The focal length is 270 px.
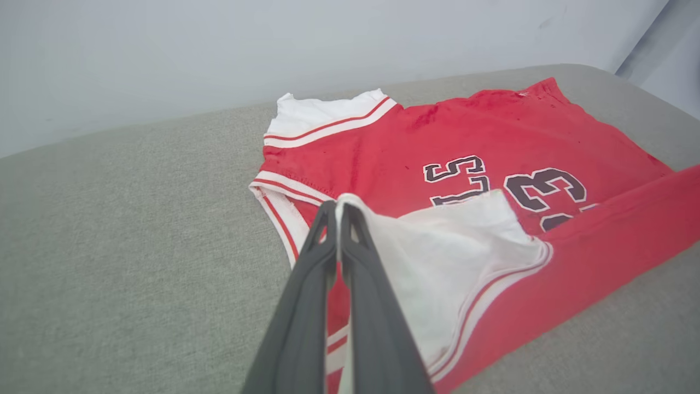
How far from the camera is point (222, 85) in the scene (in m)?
0.52

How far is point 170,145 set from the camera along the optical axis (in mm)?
308

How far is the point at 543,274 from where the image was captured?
210 millimetres

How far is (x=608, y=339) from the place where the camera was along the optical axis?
0.18 metres

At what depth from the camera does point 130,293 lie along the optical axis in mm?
188

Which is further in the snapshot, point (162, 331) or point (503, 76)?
point (503, 76)

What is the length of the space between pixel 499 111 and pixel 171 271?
0.41 metres

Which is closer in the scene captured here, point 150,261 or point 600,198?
point 150,261

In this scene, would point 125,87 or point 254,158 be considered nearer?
point 254,158

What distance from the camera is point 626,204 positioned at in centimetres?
25.2

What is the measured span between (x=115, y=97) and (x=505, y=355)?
0.68 m

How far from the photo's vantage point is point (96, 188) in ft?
0.84

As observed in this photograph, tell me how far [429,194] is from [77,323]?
291mm

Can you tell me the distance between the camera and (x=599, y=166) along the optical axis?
29.3cm

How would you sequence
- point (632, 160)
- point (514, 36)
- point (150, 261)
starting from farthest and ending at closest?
point (514, 36), point (632, 160), point (150, 261)

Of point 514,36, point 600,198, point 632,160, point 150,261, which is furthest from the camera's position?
point 514,36

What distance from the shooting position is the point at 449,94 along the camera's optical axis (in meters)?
0.40

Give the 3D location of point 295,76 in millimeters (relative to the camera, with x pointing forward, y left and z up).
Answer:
(555, 114, 232)

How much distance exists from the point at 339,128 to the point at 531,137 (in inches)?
9.28

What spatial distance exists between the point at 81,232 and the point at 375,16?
563 mm

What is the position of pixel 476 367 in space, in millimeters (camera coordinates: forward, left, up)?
(171, -83, -118)

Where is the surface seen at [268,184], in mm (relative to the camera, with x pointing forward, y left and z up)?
(248, 75, 3)

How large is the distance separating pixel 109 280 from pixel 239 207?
0.355ft
